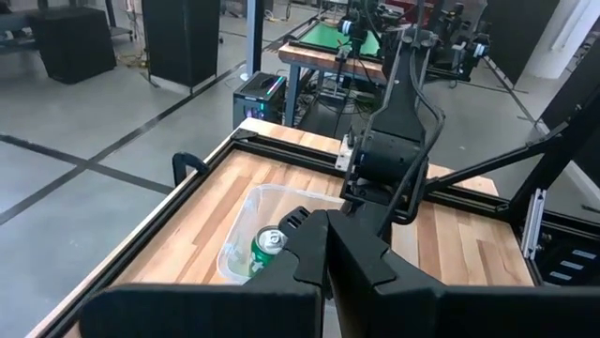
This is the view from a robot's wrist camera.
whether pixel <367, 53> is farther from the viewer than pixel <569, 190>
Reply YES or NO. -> NO
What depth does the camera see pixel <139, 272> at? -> ~508 mm
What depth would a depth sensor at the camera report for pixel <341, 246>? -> ~82 mm
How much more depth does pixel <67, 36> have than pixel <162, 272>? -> ~2194 mm
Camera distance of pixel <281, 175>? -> ~770 mm
